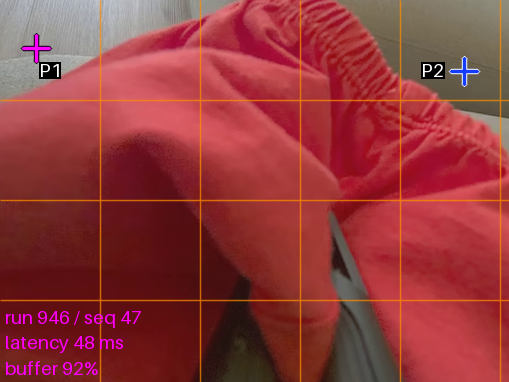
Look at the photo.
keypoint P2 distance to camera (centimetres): 50.4
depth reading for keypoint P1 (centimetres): 71.5
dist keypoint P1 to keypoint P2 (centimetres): 68.1
